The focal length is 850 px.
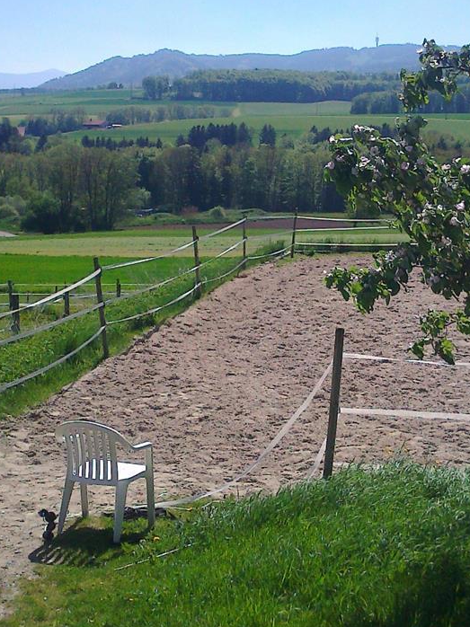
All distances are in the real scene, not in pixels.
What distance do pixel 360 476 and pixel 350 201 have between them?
2.61 metres

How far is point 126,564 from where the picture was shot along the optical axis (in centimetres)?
557

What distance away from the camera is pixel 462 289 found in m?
4.15

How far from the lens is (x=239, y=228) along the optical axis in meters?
43.8

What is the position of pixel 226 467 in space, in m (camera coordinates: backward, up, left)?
(-7.90, -1.40, 0.08)

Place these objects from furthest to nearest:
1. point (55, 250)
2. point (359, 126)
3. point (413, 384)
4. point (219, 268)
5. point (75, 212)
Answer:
point (75, 212), point (55, 250), point (219, 268), point (413, 384), point (359, 126)

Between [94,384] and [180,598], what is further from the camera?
[94,384]

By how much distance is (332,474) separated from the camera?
682cm

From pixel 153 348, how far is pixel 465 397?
15.1ft

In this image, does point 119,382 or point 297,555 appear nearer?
point 297,555

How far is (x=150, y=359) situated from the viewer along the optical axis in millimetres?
11541

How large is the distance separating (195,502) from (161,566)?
5.20ft

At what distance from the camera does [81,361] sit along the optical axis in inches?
449

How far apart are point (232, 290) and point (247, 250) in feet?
28.0

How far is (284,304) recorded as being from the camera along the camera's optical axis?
1514 centimetres

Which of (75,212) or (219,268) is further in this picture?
(75,212)

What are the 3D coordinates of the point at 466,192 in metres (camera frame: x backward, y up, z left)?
(-4.20, 0.61, -1.17)

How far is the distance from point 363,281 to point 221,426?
16.5ft

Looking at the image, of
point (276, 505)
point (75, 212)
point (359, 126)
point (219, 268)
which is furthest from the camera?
point (75, 212)

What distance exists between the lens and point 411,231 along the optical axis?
13.9ft

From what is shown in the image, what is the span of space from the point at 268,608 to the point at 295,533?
3.40 feet

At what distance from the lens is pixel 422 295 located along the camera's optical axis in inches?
609

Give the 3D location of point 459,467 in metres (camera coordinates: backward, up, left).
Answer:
(-7.07, -1.27, -1.86)
